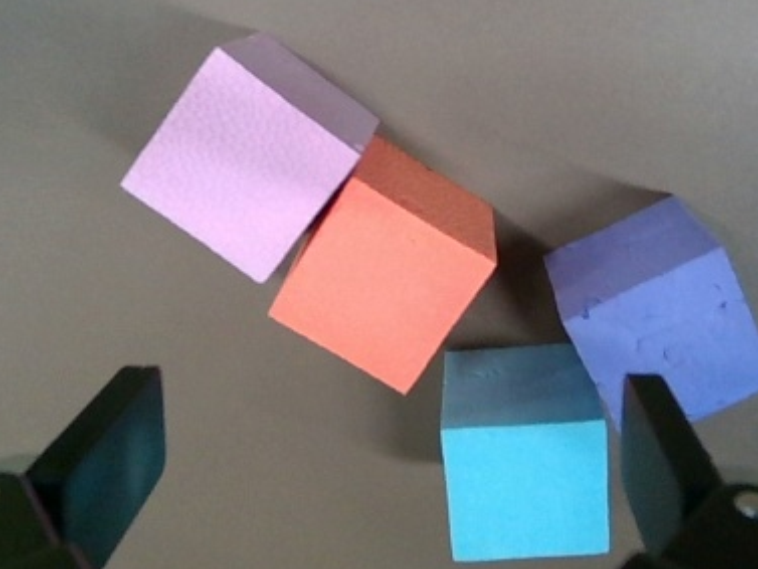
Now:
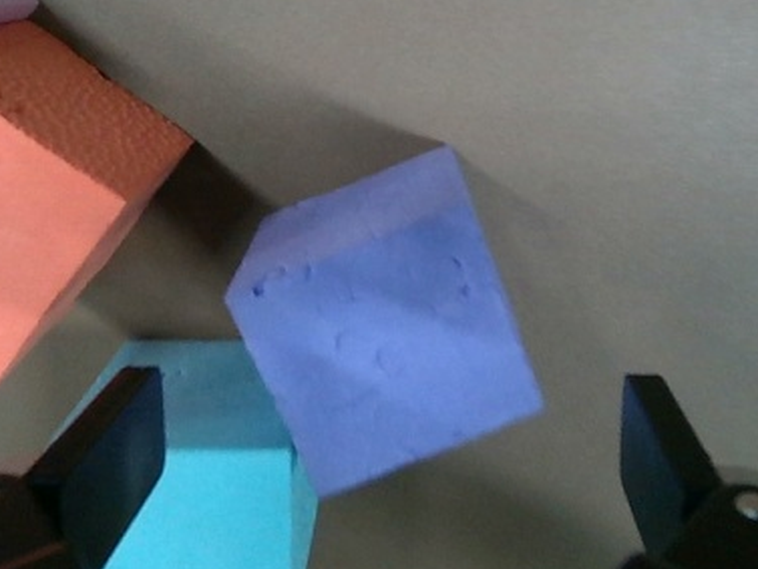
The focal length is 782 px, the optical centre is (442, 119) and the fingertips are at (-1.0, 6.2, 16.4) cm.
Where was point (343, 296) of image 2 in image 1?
[642, 314]
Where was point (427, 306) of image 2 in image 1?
[698, 318]
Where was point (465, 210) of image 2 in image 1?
[718, 249]
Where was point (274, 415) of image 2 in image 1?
[591, 396]
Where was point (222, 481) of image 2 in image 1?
[559, 444]
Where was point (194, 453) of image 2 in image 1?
[536, 426]
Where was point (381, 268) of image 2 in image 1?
[666, 294]
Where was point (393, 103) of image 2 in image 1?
[631, 168]
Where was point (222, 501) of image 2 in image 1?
[560, 457]
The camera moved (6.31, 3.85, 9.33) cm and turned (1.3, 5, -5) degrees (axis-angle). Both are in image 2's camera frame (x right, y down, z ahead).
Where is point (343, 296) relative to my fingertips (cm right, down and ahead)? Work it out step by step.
In image 1: (642, 314)
Lens distortion: small
With the camera's turn undone = (642, 314) rotated by (-1.3, -5, 5) degrees = (554, 343)
Disparity in x = 554 - 343 = 211 px
Pixels from centre = 554 - 442 = 112 px
Depth = (focal length * move right - pixels from centre * move ahead) / disparity = (782 * 6.31 - 112 * 9.33) / 211 = (4934.42 - 1044.96) / 211 = 3889.46 / 211 = 18.4 cm
Right of the camera = (x - centre x) * depth / focal length = (343 - 442) * 18.4 / 782 = -2.3 cm
Down from the camera = (y - centre y) * depth / focal length = (296 - 119) * 18.4 / 782 = 4.2 cm
Offset = (right, down, depth) - fingertips = (-2.3, 4.2, 18.4) - (-1.0, 6.2, 16.4) = (-1.3, -2.0, 2.0) cm
Would the fingertips close on that exact spot? no
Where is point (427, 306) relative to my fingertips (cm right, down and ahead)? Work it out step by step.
In image 1: (698, 318)
Lens distortion: small
With the camera's turn undone = (698, 318) rotated by (-1.3, -5, 5) degrees = (607, 350)
Disparity in x = 607 - 427 = 180 px
Pixels from centre = 607 - 442 = 165 px
Depth = (focal length * move right - pixels from centre * move ahead) / disparity = (782 * 6.31 - 165 * 9.33) / 180 = (4934.42 - 1539.45) / 180 = 3394.97 / 180 = 18.9 cm
Right of the camera = (x - centre x) * depth / focal length = (427 - 442) * 18.9 / 782 = -0.4 cm
Down from the camera = (y - centre y) * depth / focal length = (306 - 119) * 18.9 / 782 = 4.5 cm
Offset = (right, down, depth) - fingertips = (-0.4, 4.5, 18.9) - (-1.0, 6.2, 16.4) = (0.6, -1.7, 2.5) cm
Would the fingertips close on that exact spot? no
